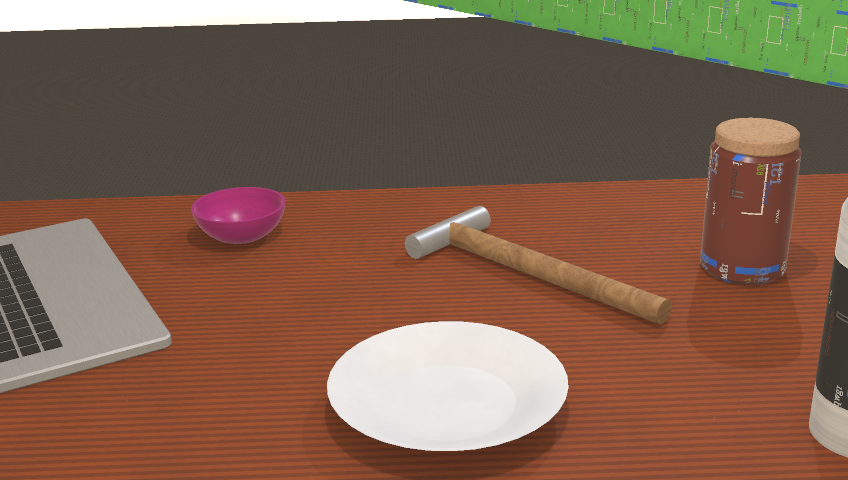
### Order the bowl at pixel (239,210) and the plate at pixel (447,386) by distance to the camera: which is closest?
the plate

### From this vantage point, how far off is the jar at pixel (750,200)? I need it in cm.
approx. 100.8cm

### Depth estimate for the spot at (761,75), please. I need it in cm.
approx. 442.1cm

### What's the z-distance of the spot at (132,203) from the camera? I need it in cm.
approx. 129.1cm

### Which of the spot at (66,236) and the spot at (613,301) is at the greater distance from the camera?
the spot at (66,236)

